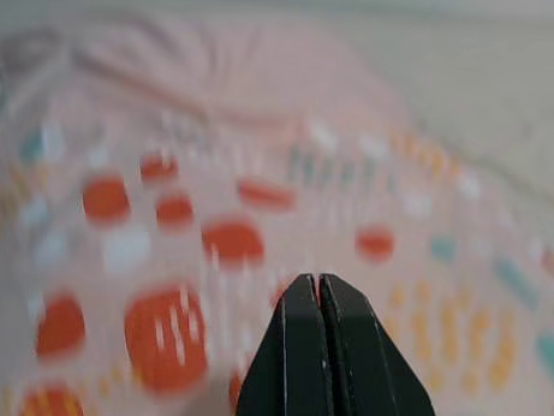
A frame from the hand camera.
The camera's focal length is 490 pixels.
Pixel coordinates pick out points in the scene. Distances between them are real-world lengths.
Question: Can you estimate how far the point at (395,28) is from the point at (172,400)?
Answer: 79.1 cm

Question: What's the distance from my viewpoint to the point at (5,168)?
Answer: 31.8 cm

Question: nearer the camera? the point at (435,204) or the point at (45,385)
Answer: the point at (45,385)

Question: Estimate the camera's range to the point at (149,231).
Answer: 23.4 cm

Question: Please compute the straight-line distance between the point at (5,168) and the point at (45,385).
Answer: 18.2 cm

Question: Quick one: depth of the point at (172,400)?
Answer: 17.7 cm

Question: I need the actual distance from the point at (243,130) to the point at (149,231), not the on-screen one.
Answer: 10.9 cm

